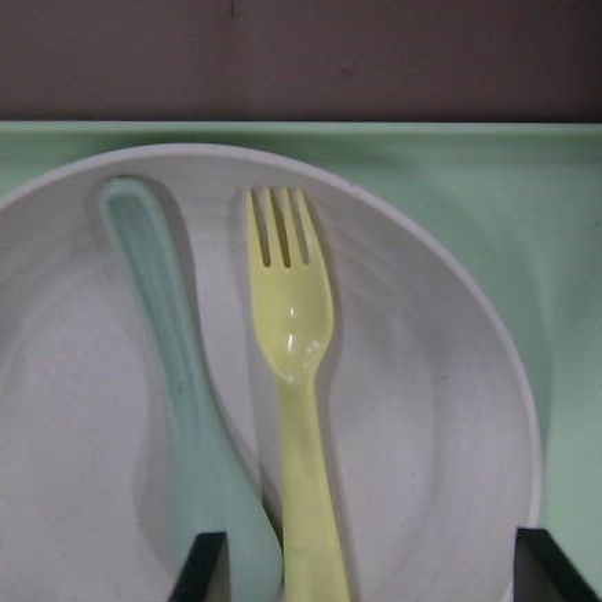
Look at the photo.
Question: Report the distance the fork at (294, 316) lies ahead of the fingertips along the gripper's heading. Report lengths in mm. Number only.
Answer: 37

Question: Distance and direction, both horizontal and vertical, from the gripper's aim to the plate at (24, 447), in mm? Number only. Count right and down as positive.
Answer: -110, -16

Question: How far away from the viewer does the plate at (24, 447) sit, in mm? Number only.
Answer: 208

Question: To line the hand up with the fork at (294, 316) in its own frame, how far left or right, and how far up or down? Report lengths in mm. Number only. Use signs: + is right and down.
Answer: -21, -60

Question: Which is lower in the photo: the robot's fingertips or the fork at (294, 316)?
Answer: the robot's fingertips

